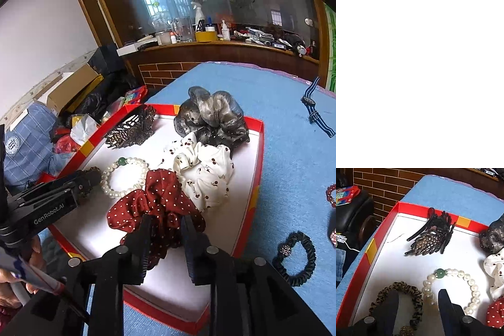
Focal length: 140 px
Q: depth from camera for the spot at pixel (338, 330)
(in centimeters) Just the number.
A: 6
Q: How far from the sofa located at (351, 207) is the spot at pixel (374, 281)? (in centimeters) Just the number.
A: 72
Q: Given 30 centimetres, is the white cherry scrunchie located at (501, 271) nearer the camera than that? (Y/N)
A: Y.
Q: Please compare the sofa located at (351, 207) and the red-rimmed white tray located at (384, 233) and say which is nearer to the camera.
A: red-rimmed white tray
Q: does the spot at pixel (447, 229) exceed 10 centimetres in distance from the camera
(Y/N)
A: Y.
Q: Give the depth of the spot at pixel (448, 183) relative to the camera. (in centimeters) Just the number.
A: 51
